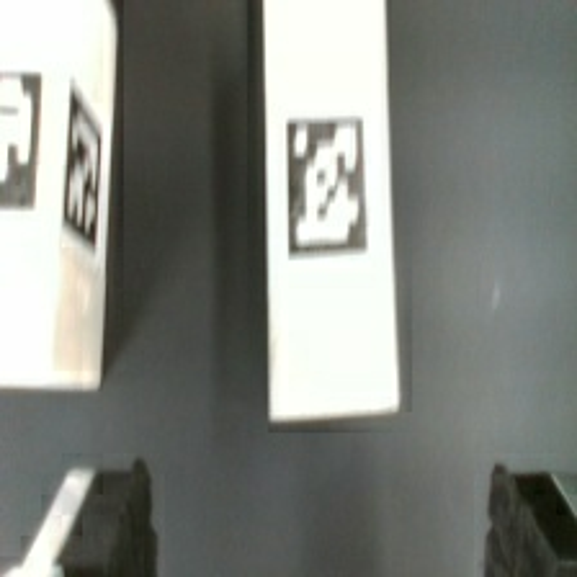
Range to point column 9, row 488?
11.6 cm
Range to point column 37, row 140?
9.5 cm
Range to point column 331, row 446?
12.5 cm
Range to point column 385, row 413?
12.7 cm
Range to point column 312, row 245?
9.8 cm
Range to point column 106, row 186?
12.4 cm
